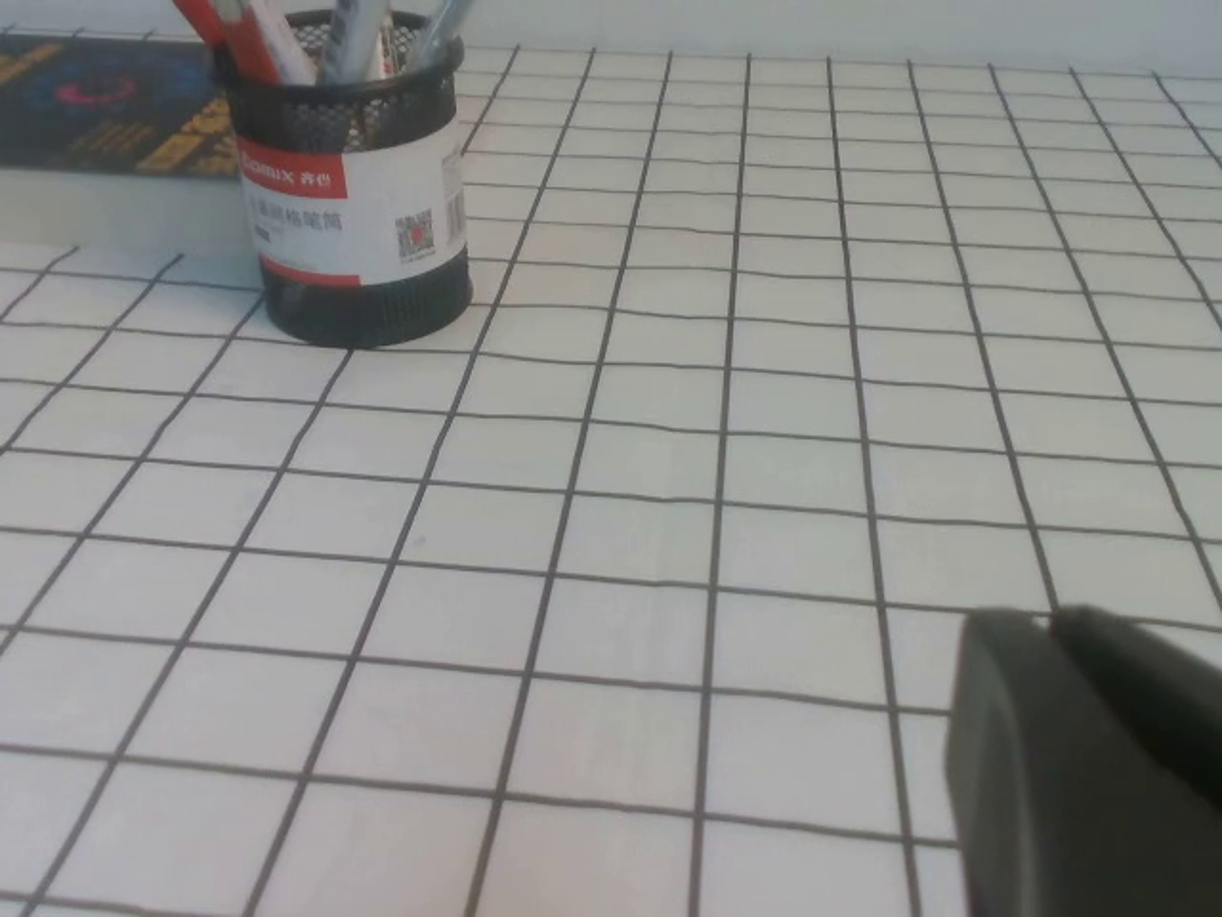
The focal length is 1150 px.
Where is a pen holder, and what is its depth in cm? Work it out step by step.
Location: (350, 167)
Endpoints: (339, 86), (348, 346)
Span in the image = √((348 − 339)² + (346 − 86)²) = 260 px
True span ≈ 9.7 cm
Distance = focal length × true span ÷ span in the image = 1150 × 9.7 ÷ 260 = 42.9 cm
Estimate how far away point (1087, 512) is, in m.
0.360
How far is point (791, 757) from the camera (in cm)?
28.4
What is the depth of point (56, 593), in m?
0.333
